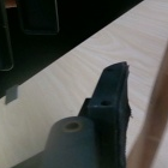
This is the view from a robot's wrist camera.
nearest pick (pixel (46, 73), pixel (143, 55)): pixel (143, 55)
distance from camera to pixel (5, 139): 14.3 inches
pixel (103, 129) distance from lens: 3.0 inches
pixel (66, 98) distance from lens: 14.3 inches
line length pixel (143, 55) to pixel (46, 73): 7.1 inches
